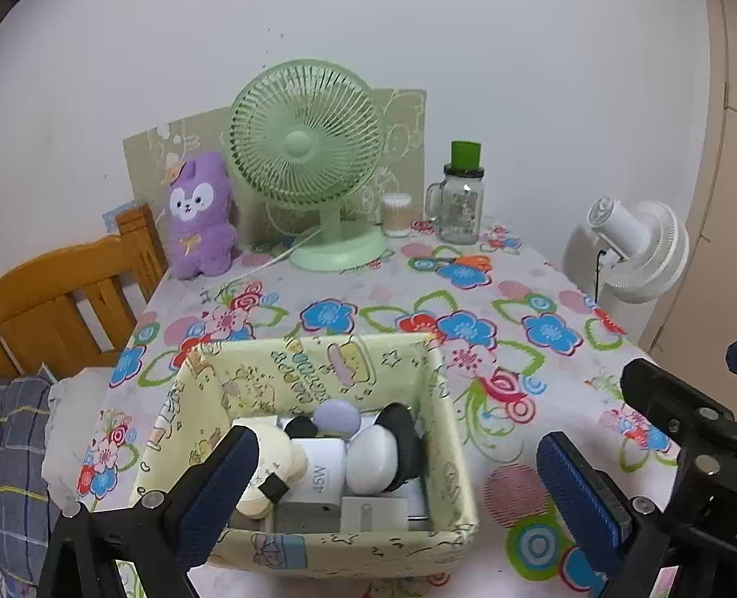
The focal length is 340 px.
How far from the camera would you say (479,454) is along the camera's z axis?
0.833ft

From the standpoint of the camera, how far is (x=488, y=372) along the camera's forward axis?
332 mm

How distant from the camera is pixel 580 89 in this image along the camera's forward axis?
22.37 inches

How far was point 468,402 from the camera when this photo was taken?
0.302 m

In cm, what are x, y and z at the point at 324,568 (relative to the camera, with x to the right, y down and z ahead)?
(-2.6, 13.4, 12.8)

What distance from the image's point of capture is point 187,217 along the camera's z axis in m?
0.507

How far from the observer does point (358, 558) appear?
120mm

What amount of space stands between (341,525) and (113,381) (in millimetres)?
369

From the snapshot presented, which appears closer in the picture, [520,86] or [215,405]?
[215,405]

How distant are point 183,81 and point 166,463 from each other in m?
0.617

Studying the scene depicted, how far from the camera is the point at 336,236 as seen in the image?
571mm

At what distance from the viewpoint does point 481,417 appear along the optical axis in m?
0.285

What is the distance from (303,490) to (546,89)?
83.5cm

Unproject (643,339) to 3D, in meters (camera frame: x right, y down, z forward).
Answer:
(1.176, 0.143, 1.080)

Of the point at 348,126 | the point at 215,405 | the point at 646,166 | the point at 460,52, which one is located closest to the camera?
the point at 215,405

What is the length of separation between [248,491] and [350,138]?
0.392 m

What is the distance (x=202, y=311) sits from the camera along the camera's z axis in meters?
0.463

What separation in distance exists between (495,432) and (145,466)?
0.922ft

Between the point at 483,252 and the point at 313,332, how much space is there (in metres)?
0.337

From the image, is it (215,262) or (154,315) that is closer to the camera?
(154,315)

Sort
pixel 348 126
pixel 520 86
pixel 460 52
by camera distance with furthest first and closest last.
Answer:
pixel 520 86 → pixel 460 52 → pixel 348 126

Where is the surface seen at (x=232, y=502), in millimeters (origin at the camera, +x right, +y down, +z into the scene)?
(-44, 61, 83)

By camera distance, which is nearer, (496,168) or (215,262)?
(215,262)
